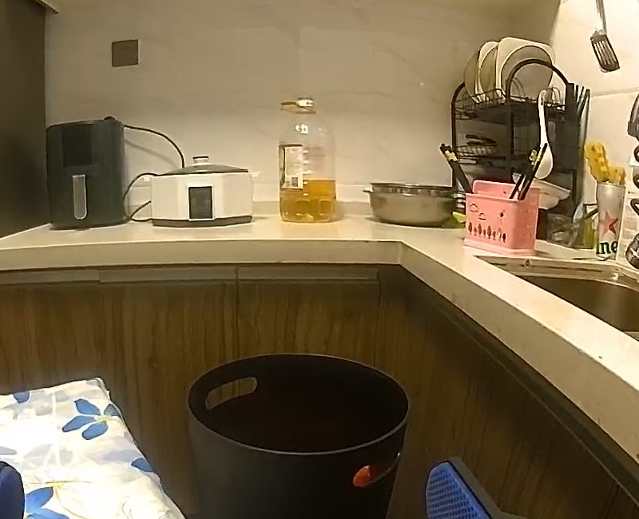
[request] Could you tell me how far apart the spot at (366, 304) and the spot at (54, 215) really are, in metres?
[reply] 0.86
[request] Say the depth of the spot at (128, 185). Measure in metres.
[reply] 1.43
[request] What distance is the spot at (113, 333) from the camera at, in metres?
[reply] 0.99
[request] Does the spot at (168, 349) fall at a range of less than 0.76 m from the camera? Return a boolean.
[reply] false
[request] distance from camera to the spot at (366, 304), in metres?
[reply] 1.04
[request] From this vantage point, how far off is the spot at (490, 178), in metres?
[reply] 1.45
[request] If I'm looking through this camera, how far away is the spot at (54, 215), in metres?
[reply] 1.21
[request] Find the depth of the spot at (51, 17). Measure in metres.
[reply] 1.33
